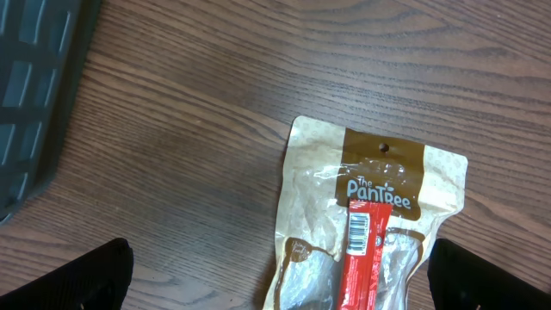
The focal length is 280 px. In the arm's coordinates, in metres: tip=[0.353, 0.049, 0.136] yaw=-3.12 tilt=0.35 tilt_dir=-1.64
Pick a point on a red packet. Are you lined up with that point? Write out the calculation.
Red packet: at (368, 213)
Spot straight below the gripper: (269, 176)
Error right in the picture: about 0.076 m
Error up in the picture: about -0.023 m
Picture right, in the arm's axes = (cos(yaw), sin(yaw)) = (cos(-3.12), sin(-3.12)) = (-1.000, -0.022)
Picture up, in the arm's axes = (-sin(yaw), cos(yaw)) = (0.022, -1.000)
Move = error right * picture right + error up * picture up = 0.076 * (-1.000, -0.022) + (-0.023) * (0.022, -1.000) = (-0.077, 0.021) m
Target = tip + move = (0.353, 0.049) + (-0.077, 0.021) = (0.276, 0.070) m
Length of the move = sqrt((-0.077)^2 + 0.021^2) = 0.080 m
Lined up (within 0.02 m)? 0.080 >= 0.02, so no
